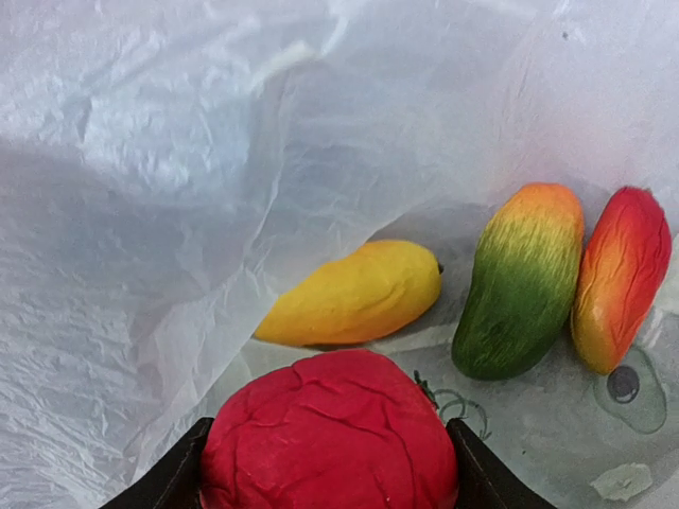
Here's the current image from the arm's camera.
Question: Depth reading at the spot at pixel (184, 444)?
Answer: 76 millimetres

Question: How far does the camera sit from the spot at pixel (473, 297)?
Answer: 178 millimetres

Question: I want to know how far the spot at pixel (323, 269) is from the camera.
Answer: 189 millimetres

Question: Depth of the spot at pixel (505, 373) from the viewer?
Answer: 159 millimetres

Question: Depth estimate for the spot at pixel (616, 405), please.
Answer: 147 millimetres

Question: what is distance between the spot at pixel (638, 318) and the spot at pixel (505, 373)
Answer: 78 millimetres

Question: How far away from the viewer does the spot at pixel (638, 318) sit?
Answer: 136 millimetres

Question: Tell me the distance from the viewpoint to the spot at pixel (557, 204).
Answer: 163 millimetres

